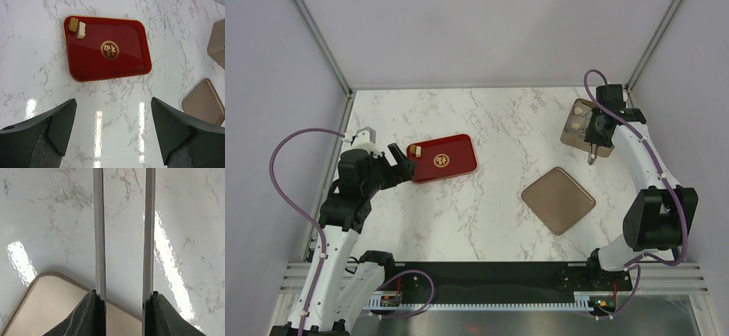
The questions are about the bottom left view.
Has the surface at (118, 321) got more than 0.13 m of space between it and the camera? yes
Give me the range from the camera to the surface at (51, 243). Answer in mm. Roughly 298 mm.
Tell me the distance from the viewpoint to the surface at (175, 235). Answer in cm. 29.3 cm from the camera.
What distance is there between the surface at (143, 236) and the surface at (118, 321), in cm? About 9.0 cm.
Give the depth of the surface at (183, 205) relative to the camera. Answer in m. The surface at (183, 205) sits about 0.286 m away.
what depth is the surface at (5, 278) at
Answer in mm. Looks like 307 mm.
